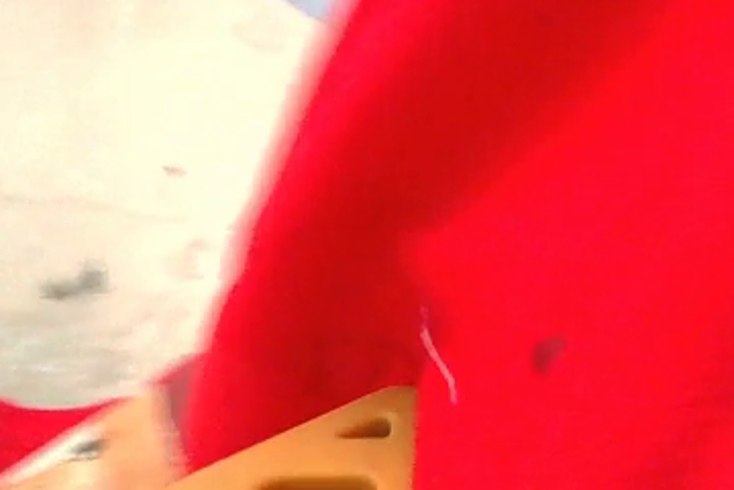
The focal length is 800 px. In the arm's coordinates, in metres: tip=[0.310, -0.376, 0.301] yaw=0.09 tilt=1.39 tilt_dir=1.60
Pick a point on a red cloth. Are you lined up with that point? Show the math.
Red cloth: pixel (698, 52)
Where the gripper would land, going straight down: (430, 417)
Offset right in the image: about 0.003 m
Offset up in the image: about 0.002 m
Image right, in the arm's axes = (cos(yaw), sin(yaw)) = (cos(0.09), sin(0.09)) = (0.996, 0.090)
Image up, in the arm's axes = (-sin(yaw), cos(yaw)) = (-0.090, 0.996)
Move = offset right * image right + offset up * image up = 0.003 * (0.996, 0.090) + 0.002 * (-0.090, 0.996) = (0.003, 0.002) m
Target = tip + move = (0.310, -0.376) + (0.003, 0.002) = (0.313, -0.374) m
Length of the move = sqrt(0.003^2 + 0.002^2) = 0.004 m
Lined up (within 0.02 m)? 0.004 < 0.02, so yes
